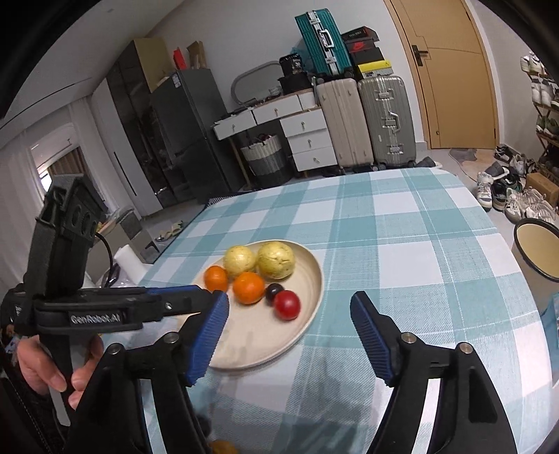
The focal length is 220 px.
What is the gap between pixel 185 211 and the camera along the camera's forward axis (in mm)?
2444

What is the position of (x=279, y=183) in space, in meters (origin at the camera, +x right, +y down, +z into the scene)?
(-0.096, -0.540, 1.942)

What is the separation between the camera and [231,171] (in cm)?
206.9

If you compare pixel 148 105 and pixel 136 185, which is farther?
pixel 136 185

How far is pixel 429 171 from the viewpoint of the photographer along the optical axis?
15.72 inches

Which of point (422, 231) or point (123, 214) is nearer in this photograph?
point (422, 231)

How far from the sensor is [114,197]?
8.194 ft

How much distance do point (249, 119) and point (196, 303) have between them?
1791 millimetres

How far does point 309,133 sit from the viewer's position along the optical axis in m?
1.56

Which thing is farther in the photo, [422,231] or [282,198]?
[282,198]

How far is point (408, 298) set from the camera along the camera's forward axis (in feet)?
0.65

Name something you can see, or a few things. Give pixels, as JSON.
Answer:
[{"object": "tan door", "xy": [450, 70]}]

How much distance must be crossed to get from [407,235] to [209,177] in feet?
7.12

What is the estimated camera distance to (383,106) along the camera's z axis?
120.3cm

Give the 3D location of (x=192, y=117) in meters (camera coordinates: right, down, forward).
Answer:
(-0.913, -1.167, 1.626)

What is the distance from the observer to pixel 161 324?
279 mm

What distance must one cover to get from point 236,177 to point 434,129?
6.952ft

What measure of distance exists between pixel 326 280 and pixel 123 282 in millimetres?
839
